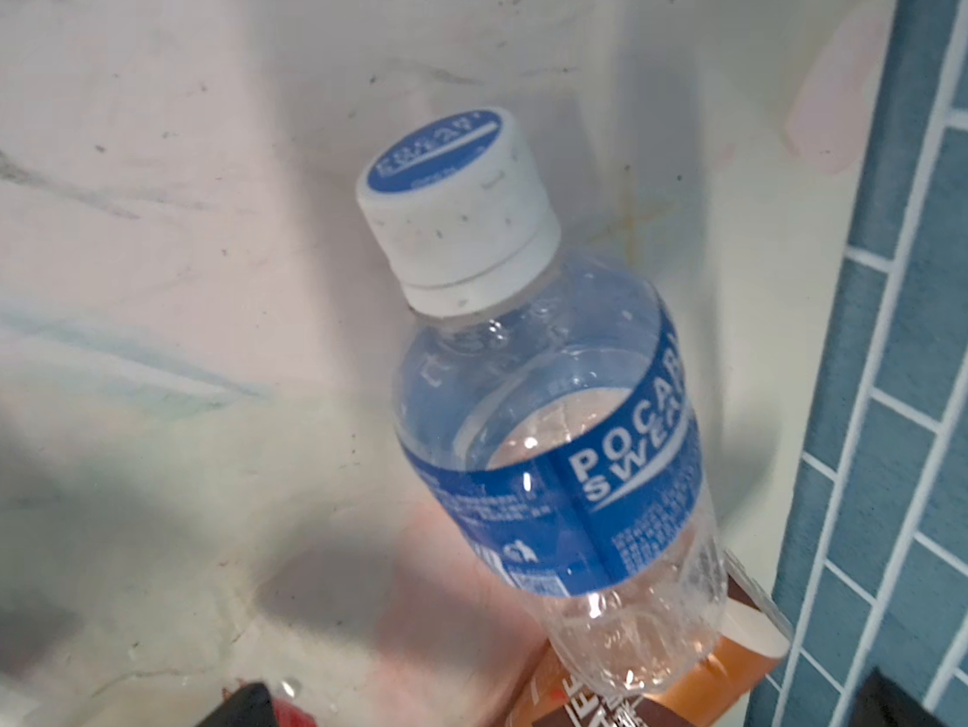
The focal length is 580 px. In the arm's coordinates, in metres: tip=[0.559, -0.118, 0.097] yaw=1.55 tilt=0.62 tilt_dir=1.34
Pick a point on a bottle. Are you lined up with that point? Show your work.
Bottle: at (544, 410)
Where the gripper would land, going straight down: (367, 419)
Error right in the picture: about 0.015 m
Error up in the picture: about 0.032 m
Picture right, in the arm's axes = (cos(yaw), sin(yaw)) = (cos(1.55), sin(1.55)) = (0.021, 1.000)
Picture up, in the arm's axes = (-sin(yaw), cos(yaw)) = (-1.000, 0.021)
Move = error right * picture right + error up * picture up = 0.015 * (0.021, 1.000) + 0.032 * (-1.000, 0.021) = (-0.032, 0.016) m
Target = tip + move = (0.559, -0.118) + (-0.032, 0.016) = (0.527, -0.102) m
Distance to move = sqrt((-0.032)^2 + 0.016^2) = 0.036 m
Lined up (within 0.02 m)? 0.036 >= 0.02, so no
